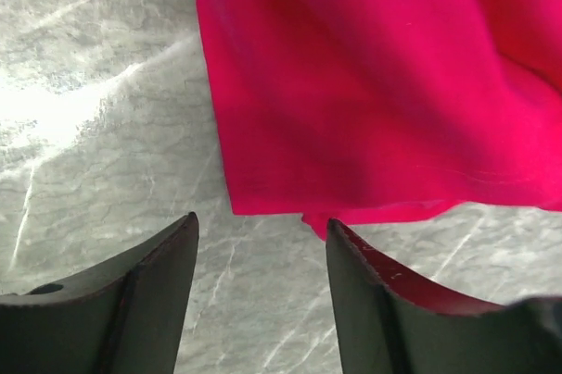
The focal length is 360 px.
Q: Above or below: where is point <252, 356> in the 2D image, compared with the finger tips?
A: below
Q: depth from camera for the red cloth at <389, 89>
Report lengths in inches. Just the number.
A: 5.0
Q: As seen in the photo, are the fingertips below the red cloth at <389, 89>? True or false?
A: true
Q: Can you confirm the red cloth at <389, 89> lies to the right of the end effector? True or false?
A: true
